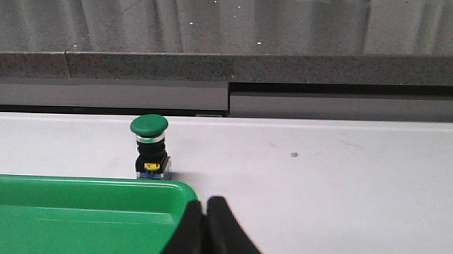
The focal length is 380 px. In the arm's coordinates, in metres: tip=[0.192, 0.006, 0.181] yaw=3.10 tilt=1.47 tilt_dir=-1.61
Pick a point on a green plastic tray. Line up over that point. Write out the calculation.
Green plastic tray: at (50, 246)
Where the gripper would land: below the picture
Gap right in the picture: about -0.143 m
Gap up in the picture: about 0.167 m
Picture right, in the arm's axes = (cos(yaw), sin(yaw)) = (cos(3.10), sin(3.10)) = (-0.999, 0.042)
Picture up, in the arm's axes = (-sin(yaw), cos(yaw)) = (-0.042, -0.999)
Move = gap right * picture right + gap up * picture up = -0.143 * (-0.999, 0.042) + 0.167 * (-0.042, -0.999) = (0.136, -0.173) m
New position = tip + move = (0.192, 0.006) + (0.136, -0.173) = (0.328, -0.167) m
Distance to move = sqrt(0.136^2 + (-0.173)^2) = 0.220 m
Lined up already (within 0.02 m)? 0.220 >= 0.02, so no
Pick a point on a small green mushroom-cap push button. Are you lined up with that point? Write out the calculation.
Small green mushroom-cap push button: at (148, 125)
Where the gripper would land: below the picture
Gap right in the picture: about -0.061 m
Gap up in the picture: about 0.252 m
Picture right, in the arm's axes = (cos(yaw), sin(yaw)) = (cos(3.10), sin(3.10)) = (-0.999, 0.042)
Picture up, in the arm's axes = (-sin(yaw), cos(yaw)) = (-0.042, -0.999)
Move = gap right * picture right + gap up * picture up = -0.061 * (-0.999, 0.042) + 0.252 * (-0.042, -0.999) = (0.050, -0.254) m
New position = tip + move = (0.192, 0.006) + (0.050, -0.254) = (0.242, -0.248) m
Distance to move = sqrt(0.050^2 + (-0.254)^2) = 0.259 m
Lined up (within 0.02 m)? 0.259 >= 0.02, so no
